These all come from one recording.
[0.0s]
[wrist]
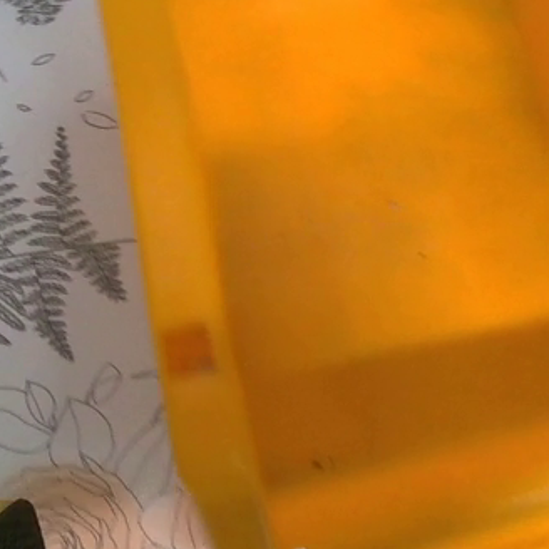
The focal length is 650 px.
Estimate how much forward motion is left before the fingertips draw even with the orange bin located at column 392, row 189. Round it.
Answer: about 10 cm
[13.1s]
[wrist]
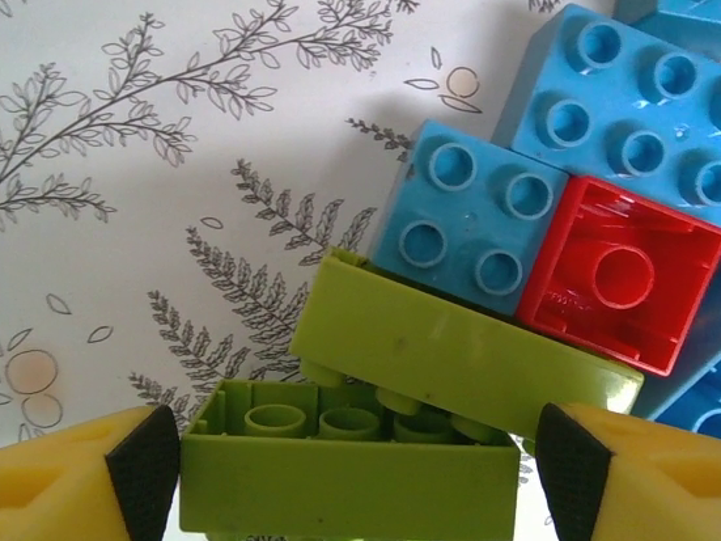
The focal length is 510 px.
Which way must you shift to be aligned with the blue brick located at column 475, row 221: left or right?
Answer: right
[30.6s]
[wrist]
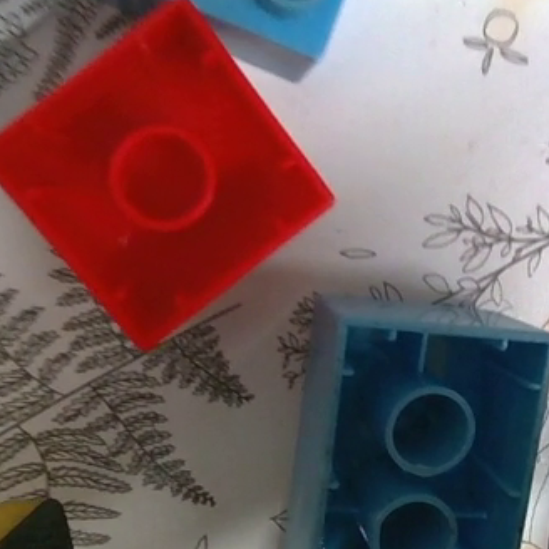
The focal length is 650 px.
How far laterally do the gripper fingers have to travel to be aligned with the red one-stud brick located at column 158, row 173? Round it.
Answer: left by 2 cm
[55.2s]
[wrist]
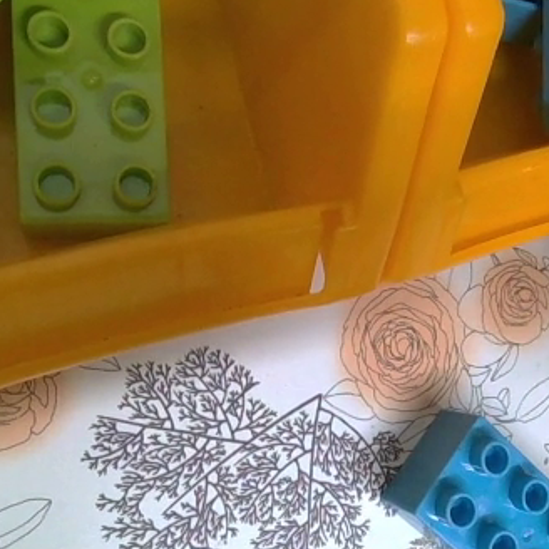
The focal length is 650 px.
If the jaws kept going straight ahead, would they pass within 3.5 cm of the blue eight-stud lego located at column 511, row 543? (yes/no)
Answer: no
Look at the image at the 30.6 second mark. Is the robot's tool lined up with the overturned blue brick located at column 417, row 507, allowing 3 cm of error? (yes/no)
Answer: yes
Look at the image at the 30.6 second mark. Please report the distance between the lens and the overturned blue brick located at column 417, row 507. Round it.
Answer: about 10 cm
